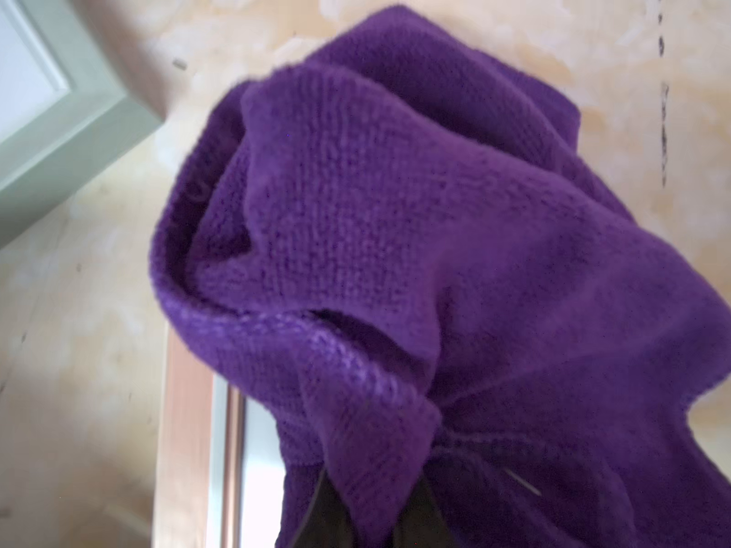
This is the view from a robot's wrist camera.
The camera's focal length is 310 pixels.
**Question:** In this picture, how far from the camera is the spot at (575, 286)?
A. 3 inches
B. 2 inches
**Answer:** A. 3 inches

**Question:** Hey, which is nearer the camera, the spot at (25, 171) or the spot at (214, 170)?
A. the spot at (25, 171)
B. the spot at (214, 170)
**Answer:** B. the spot at (214, 170)

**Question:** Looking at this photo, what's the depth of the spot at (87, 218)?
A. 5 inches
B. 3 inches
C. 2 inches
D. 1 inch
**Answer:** A. 5 inches

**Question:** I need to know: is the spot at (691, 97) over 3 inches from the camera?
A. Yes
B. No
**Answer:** A. Yes

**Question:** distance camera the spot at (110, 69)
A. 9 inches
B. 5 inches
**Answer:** B. 5 inches

